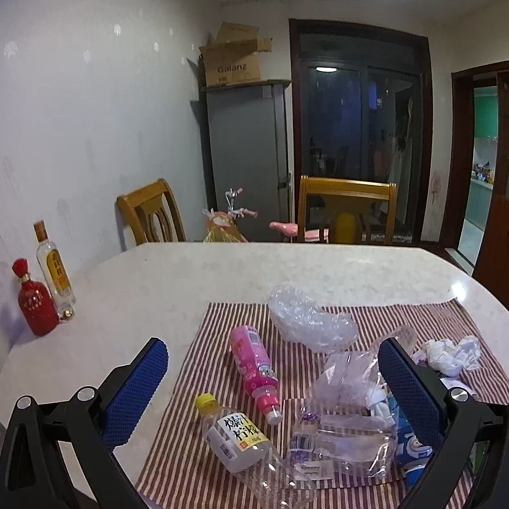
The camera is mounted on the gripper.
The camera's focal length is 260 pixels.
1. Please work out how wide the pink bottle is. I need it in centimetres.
4.6 centimeters
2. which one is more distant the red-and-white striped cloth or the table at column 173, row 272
the table
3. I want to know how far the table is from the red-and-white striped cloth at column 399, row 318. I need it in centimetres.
60.6 centimeters
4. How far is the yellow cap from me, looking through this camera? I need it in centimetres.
24.2 centimeters
